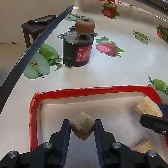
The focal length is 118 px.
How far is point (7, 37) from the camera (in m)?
1.37
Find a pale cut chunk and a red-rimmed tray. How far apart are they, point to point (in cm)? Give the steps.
Pale cut chunk: pixel (82, 128), depth ≈ 10.7 cm
Red-rimmed tray: pixel (33, 120), depth ≈ 13.6 cm
Gap in the image plane ≈ 6.1 cm
Depth gap = 13.6 - 10.7 = 2.9 cm
Distance = √(gap in the image plane² + depth gap²) = √(6.1² + 2.9²) = 6.8 cm
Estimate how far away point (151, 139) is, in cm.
16.2
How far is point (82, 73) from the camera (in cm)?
22.5
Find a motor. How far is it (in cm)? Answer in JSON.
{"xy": [77, 48], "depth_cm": 19.5}
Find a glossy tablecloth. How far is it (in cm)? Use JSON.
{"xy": [135, 59], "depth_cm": 27.4}
